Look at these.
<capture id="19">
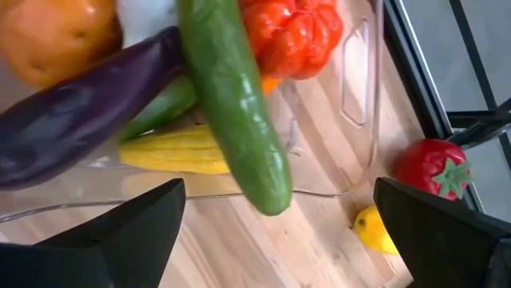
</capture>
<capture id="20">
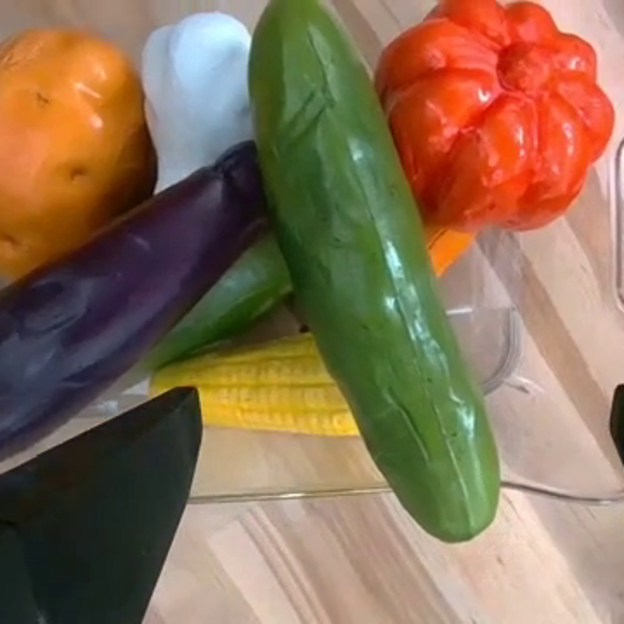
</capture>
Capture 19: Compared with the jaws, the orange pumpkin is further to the left in the image.
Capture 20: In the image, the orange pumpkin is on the right.
